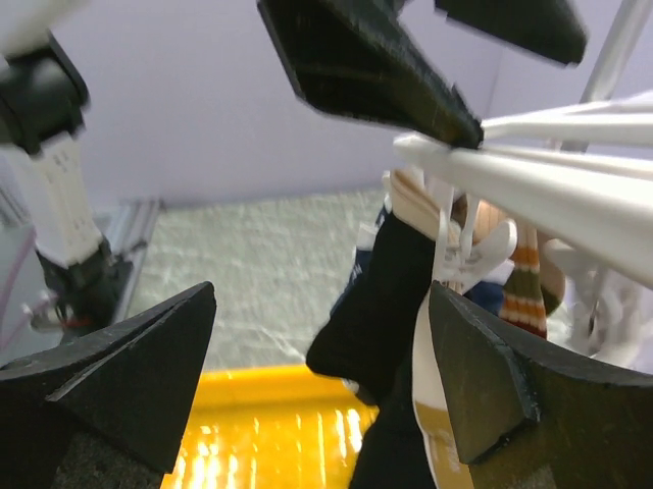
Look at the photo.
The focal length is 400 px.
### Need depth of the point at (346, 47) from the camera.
6.2 inches

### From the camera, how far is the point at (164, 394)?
4.2 inches

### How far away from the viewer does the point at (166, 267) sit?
28.7 inches

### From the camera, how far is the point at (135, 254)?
29.6 inches

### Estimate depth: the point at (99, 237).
21.9 inches

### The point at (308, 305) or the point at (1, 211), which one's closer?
the point at (308, 305)

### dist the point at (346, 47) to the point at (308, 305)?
20.9 inches

